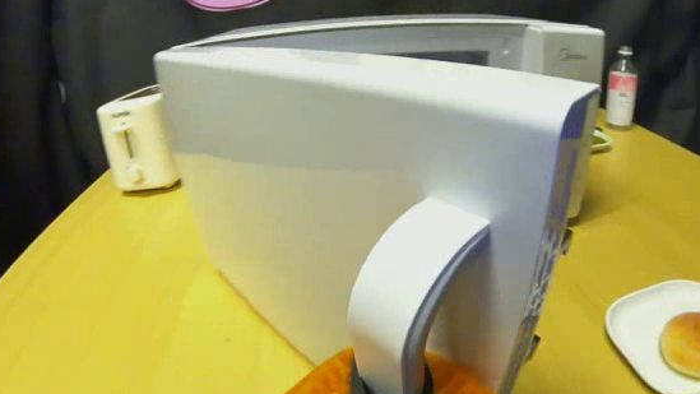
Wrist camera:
Operator: depth of pixel [212, 323]
(in millimetres)
Robot: ~318 mm
Operator: From this vantage point, how far off is pixel [156, 116]? (in millimetres)
Robot: ~529 mm
Operator: Estimate how far from the lens pixel [130, 91] is. (in millimetres)
Robot: ~740 mm
